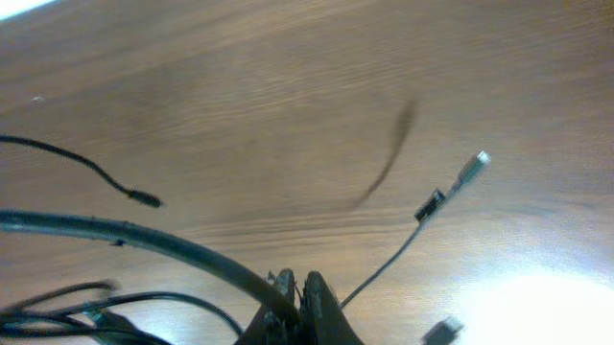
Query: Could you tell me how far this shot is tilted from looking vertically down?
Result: 13 deg.
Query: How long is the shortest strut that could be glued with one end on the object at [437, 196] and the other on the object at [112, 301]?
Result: 10.8 inches.
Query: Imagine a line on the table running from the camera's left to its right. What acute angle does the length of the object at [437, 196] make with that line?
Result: 51 deg.
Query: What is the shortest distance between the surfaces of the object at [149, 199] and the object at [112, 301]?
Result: 4.5 inches.
